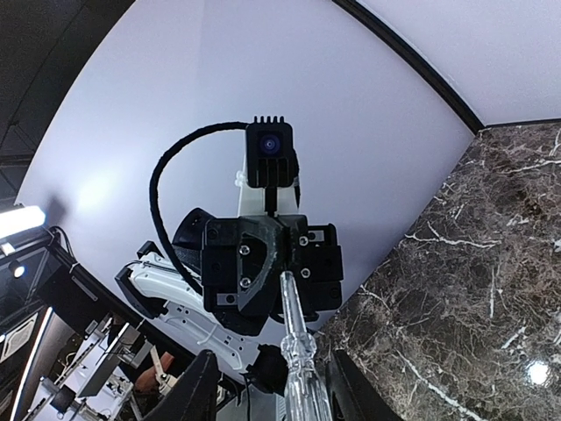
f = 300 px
Along the optical axis, point (181,244) lies beyond point (266,210) by 5 centimeters.
Of point (259,225) and point (318,95), the shallower in depth is point (259,225).
As for point (442,378) and point (372,107), the farther away is point (372,107).
In this image, the depth of point (136,154) is roughly 68 centimeters.
